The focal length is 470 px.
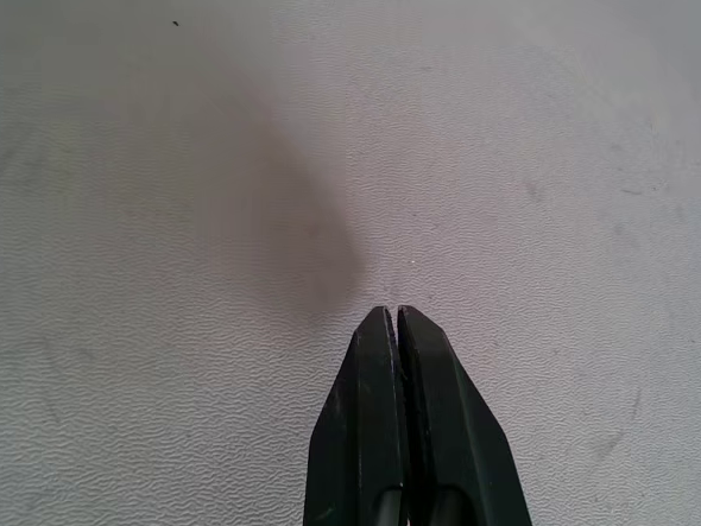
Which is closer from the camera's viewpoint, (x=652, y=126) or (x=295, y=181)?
(x=295, y=181)

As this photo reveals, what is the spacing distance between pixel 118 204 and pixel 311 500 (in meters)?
0.08

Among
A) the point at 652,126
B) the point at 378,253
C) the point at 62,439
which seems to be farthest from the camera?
the point at 652,126

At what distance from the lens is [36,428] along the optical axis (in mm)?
86

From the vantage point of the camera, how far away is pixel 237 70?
0.12 meters

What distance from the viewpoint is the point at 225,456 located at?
93 millimetres

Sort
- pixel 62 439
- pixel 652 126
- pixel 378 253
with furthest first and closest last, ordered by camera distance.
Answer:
pixel 652 126
pixel 378 253
pixel 62 439

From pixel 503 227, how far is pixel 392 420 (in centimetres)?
7.9

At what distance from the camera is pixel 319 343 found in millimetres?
105

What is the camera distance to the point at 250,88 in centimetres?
12.4

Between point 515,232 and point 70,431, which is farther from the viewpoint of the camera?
point 515,232

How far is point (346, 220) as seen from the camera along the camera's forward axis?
4.61 inches

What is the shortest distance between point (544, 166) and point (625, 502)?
0.306ft

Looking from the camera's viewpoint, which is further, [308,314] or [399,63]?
[399,63]

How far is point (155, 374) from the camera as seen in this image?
3.70 inches

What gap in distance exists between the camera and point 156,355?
0.10m

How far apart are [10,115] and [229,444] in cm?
8.9

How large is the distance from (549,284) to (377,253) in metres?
0.05

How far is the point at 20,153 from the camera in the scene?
101 millimetres

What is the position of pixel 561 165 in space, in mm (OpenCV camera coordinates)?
(67, -31, 148)

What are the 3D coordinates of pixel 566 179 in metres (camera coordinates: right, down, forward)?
(0.068, -0.026, 0.147)

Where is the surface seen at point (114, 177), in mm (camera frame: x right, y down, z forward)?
(-54, -20, 105)

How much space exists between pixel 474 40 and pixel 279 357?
12.7 centimetres
